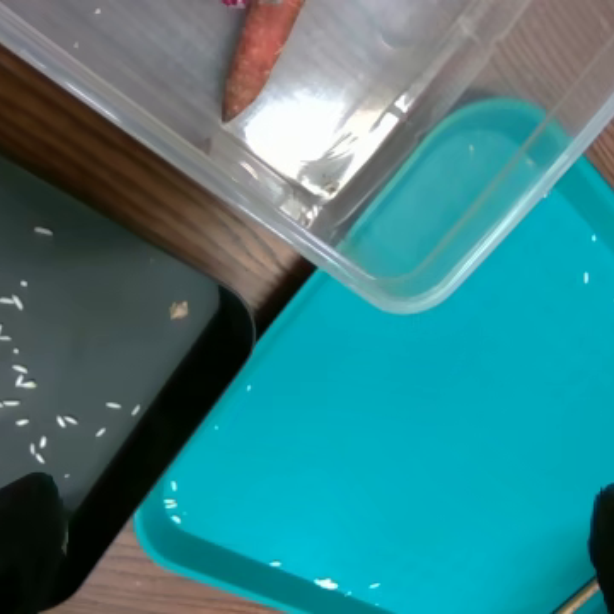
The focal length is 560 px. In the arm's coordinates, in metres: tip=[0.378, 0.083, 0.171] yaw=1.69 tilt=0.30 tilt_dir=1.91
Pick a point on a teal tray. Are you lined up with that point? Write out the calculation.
Teal tray: at (413, 442)
Where the gripper would land: (215, 239)
Offset right in the image ≈ 0.107 m
Offset up in the image ≈ -0.132 m
Image right, in the arm's axes = (cos(yaw), sin(yaw)) = (cos(1.69), sin(1.69)) = (-0.119, 0.993)
Image up, in the arm's axes = (-sin(yaw), cos(yaw)) = (-0.993, -0.119)
Move = offset right * image right + offset up * image up = 0.107 * (-0.119, 0.993) + (-0.132) * (-0.993, -0.119) = (0.118, 0.122) m
New position = tip + move = (0.378, 0.083) + (0.118, 0.122) = (0.496, 0.205) m
Length of the move = sqrt(0.118^2 + 0.122^2) = 0.170 m
Lined up (within 0.02 m)? 0.170 >= 0.02, so no
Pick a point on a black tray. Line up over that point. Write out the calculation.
Black tray: at (101, 341)
Where the gripper would land: (215, 239)
Offset right in the image ≈ -0.056 m
Offset up in the image ≈ -0.044 m
Image right, in the arm's axes = (cos(yaw), sin(yaw)) = (cos(1.69), sin(1.69)) = (-0.119, 0.993)
Image up, in the arm's axes = (-sin(yaw), cos(yaw)) = (-0.993, -0.119)
Move = offset right * image right + offset up * image up = -0.056 * (-0.119, 0.993) + (-0.044) * (-0.993, -0.119) = (0.050, -0.050) m
New position = tip + move = (0.378, 0.083) + (0.050, -0.050) = (0.428, 0.033) m
Length of the move = sqrt(0.050^2 + (-0.050)^2) = 0.071 m
Lined up before moving (within 0.02 m)? 0.071 >= 0.02, so no
